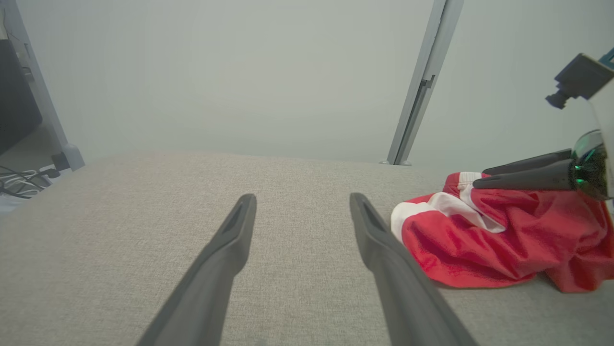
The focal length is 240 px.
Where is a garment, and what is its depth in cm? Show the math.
Location: (485, 237)
Edge pixels: (500, 287), (505, 190)
Apparent size = sqrt((505 - 500)^2 + (287 - 190)^2) = 97 px
Physical size: about 9.2 cm
Distance = focal length * physical size / apparent size = 240 * 9.2 / 97 = 22.8 cm
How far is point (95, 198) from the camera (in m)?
0.280
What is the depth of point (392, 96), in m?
0.659
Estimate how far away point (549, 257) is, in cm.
18.6
